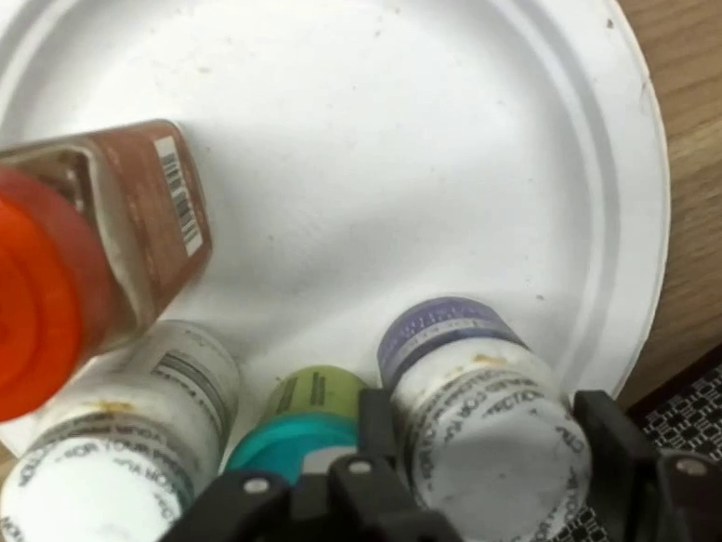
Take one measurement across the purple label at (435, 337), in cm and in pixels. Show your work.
Physical size ≈ 3.8 cm
Edge pixels: (378, 356), (500, 317)
Apparent size = √((500 - 378)² + (356 - 317)²) = 128 px
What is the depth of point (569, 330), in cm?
21.4
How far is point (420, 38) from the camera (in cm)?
19.2
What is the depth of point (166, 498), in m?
0.148
